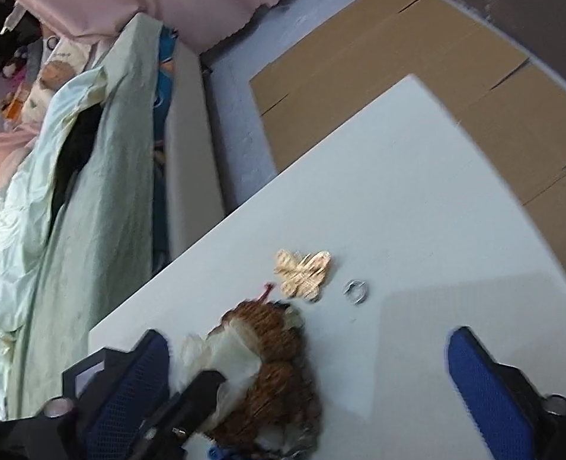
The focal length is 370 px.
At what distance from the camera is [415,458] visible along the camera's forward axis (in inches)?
5.48

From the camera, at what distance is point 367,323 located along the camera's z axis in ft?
0.603

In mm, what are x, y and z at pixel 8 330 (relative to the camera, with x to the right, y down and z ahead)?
(-699, 249, 701)

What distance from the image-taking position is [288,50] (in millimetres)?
1199

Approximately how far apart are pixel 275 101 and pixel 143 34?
558 millimetres

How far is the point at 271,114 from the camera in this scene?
110.2 centimetres

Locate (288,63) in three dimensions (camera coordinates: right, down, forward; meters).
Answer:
(0.012, -0.568, 1.158)

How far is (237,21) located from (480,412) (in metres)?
1.653

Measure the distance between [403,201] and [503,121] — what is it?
1.922ft

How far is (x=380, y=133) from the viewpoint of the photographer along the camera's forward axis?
0.221 m

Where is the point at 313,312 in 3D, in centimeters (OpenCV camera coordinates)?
(1.7, 4.8, 20.9)

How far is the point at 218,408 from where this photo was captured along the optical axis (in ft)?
0.555

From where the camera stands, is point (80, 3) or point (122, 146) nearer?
point (122, 146)

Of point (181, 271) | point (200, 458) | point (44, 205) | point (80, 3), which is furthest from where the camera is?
point (80, 3)

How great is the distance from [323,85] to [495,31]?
0.510m

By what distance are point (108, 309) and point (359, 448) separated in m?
0.415

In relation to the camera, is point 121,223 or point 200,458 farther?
point 121,223

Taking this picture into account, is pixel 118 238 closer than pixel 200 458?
No

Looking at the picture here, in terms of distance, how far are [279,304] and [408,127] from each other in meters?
0.134

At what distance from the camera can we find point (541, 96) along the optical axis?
0.561m

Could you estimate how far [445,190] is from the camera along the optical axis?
17.9 cm

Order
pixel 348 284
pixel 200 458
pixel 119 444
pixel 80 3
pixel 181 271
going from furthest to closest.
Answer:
1. pixel 80 3
2. pixel 181 271
3. pixel 200 458
4. pixel 348 284
5. pixel 119 444

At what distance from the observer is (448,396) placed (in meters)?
0.142
